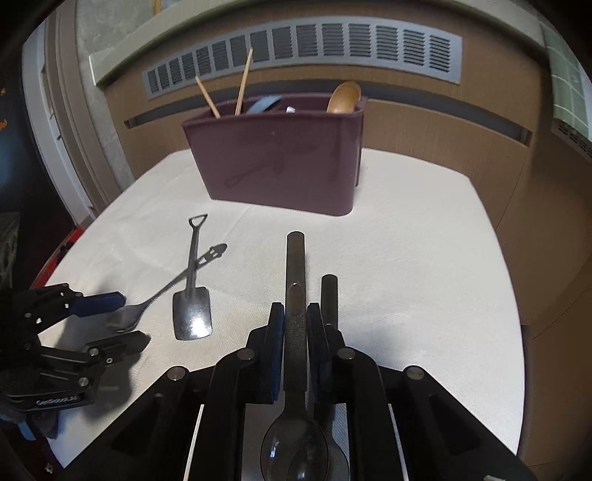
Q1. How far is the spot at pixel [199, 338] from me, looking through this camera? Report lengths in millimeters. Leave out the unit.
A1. 146

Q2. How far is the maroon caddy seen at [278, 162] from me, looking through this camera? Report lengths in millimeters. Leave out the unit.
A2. 198

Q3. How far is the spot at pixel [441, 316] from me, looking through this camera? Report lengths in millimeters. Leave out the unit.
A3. 138

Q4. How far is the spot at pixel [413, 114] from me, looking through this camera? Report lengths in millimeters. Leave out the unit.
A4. 254

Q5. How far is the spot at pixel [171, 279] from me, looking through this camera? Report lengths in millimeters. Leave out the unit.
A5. 187

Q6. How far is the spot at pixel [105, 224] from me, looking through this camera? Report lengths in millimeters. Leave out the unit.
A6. 273

